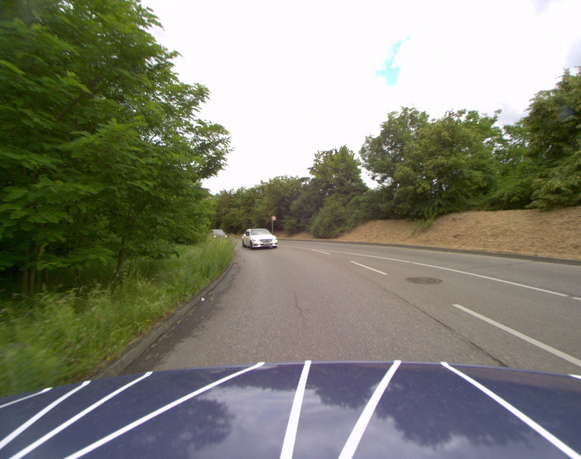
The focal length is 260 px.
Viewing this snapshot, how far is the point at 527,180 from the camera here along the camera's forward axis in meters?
13.2

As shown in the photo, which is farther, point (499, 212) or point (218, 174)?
point (499, 212)

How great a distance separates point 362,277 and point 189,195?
206 inches

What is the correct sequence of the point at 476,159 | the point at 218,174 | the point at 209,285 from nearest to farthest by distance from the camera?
the point at 209,285, the point at 218,174, the point at 476,159

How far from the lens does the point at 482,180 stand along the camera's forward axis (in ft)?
47.4

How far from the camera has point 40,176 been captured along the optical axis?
3650mm

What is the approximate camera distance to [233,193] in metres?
71.7

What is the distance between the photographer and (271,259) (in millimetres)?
13397

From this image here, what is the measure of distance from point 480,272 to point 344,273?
400 centimetres

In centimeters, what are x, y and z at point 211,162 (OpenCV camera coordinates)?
(-214, -187, 755)

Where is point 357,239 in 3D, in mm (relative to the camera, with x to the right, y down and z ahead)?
(5457, 821, 20798)

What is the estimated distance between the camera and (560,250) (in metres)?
8.99

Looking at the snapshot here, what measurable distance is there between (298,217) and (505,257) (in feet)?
79.2

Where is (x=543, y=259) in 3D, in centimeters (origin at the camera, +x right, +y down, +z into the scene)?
(841, 99, 819)

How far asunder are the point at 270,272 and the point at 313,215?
2008 cm

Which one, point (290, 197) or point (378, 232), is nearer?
point (378, 232)

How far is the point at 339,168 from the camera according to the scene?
91.7 feet

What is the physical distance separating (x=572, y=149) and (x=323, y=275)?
13.7 metres

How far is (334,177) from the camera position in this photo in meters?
28.5

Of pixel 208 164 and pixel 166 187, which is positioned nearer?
pixel 166 187

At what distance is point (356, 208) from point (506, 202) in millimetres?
12580

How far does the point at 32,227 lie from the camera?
11.8 feet

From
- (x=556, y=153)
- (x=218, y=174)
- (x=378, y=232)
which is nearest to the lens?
(x=218, y=174)
